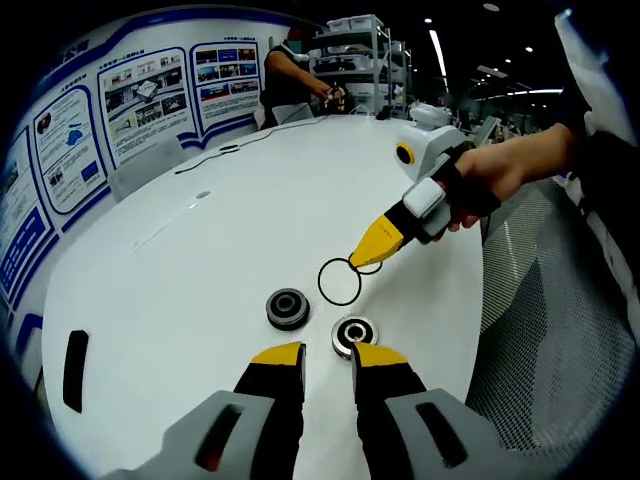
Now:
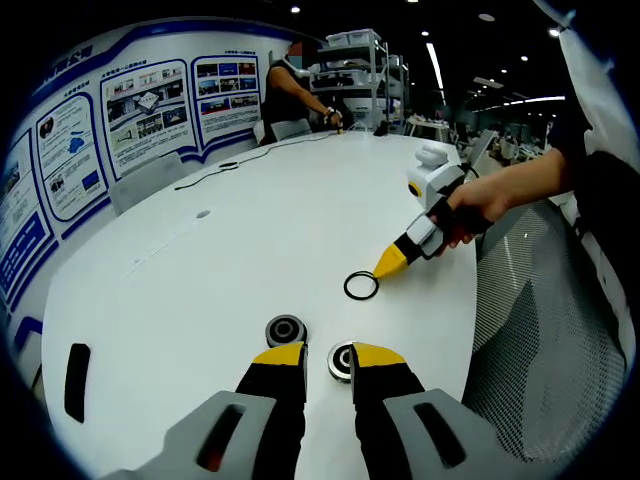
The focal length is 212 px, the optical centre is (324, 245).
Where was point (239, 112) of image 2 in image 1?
[239, 98]
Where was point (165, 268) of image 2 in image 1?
[164, 249]
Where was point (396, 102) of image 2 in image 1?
[398, 88]
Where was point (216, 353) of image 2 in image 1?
[214, 331]
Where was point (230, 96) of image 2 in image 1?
[230, 82]
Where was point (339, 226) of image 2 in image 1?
[341, 203]
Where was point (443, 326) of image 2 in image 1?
[449, 303]
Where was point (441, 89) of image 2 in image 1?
[444, 76]
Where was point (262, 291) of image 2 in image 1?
[263, 267]
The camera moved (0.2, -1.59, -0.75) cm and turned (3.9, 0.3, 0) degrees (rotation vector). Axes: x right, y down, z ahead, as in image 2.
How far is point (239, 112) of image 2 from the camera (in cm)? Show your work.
Same point in image 1: (239, 98)
Lens distortion: too large to triangulate
Depth by eye ≈ 203.6 cm
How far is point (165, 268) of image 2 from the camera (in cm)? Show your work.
Same point in image 1: (164, 249)
Lens distortion: too large to triangulate
Depth by eye ≈ 32.1 cm
